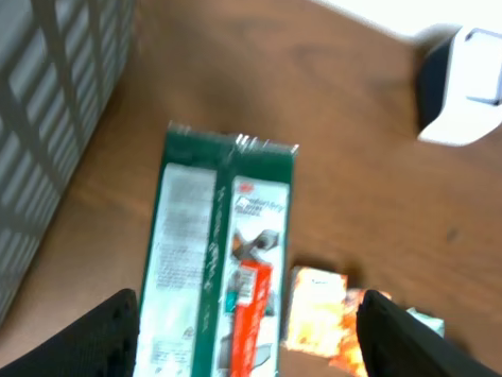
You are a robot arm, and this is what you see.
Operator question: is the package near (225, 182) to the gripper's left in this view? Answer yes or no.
yes
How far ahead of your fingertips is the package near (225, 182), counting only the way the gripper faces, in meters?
0.251 m
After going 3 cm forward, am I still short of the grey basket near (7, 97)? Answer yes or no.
yes
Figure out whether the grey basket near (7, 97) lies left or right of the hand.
left
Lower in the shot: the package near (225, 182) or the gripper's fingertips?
the gripper's fingertips
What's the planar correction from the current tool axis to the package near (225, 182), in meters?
left by 0.021 m / down by 0.080 m
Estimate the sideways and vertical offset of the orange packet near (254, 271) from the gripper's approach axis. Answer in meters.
right by 0.009 m / down by 0.149 m
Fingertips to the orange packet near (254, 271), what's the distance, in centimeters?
24.5 cm
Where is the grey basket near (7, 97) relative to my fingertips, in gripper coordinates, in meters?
left by 0.086 m / up by 0.047 m / forward by 0.056 m
